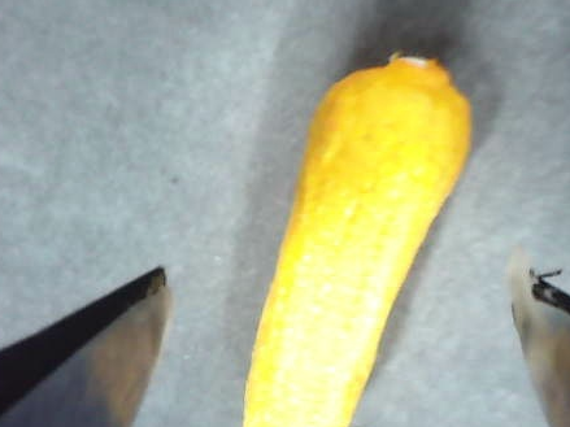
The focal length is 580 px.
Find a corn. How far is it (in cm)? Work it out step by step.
Position in the image: (391, 127)
Opposite edges: (285, 237), (399, 287)
Span in the image = sqrt((399 - 285)^2 + (287 - 237)^2) = 124 px
True span ≈ 3.4 cm
Distance = focal length * true span / span in the image = 580 * 3.4 / 124 = 15.9 cm
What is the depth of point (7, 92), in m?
0.195
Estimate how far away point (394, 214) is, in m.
0.148
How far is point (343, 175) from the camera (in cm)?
14.8
